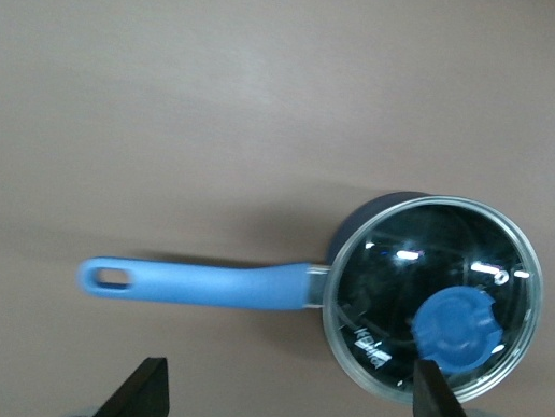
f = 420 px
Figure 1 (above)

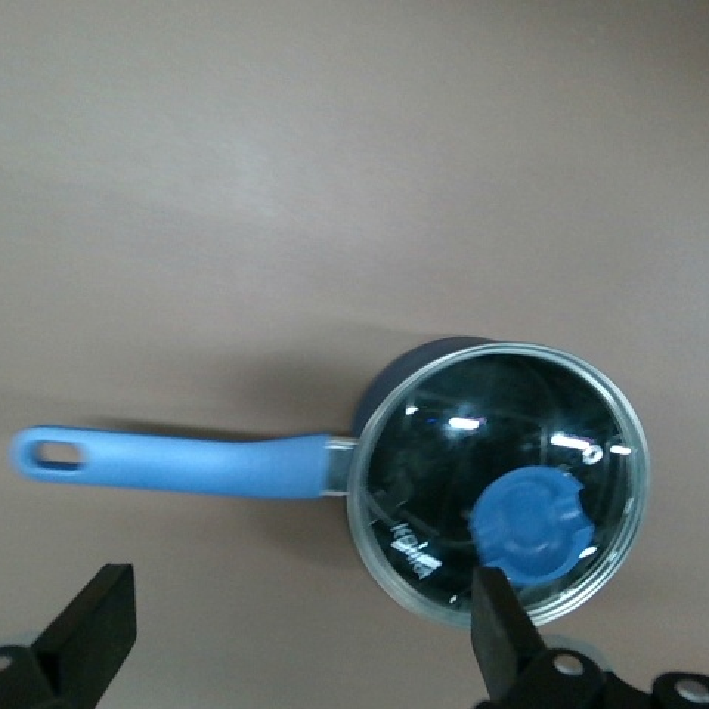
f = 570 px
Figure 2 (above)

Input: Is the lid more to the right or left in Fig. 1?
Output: Right
